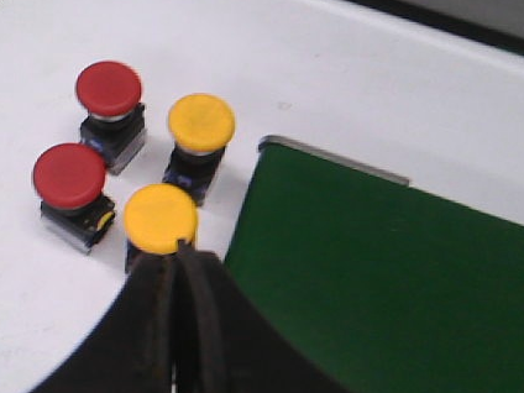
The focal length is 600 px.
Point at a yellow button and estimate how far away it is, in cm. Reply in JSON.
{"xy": [160, 215], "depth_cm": 30.3}
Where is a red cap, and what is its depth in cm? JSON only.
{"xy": [68, 176], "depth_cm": 31.2}
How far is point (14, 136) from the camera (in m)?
0.41
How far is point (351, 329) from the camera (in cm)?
28.8
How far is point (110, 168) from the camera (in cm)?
38.8
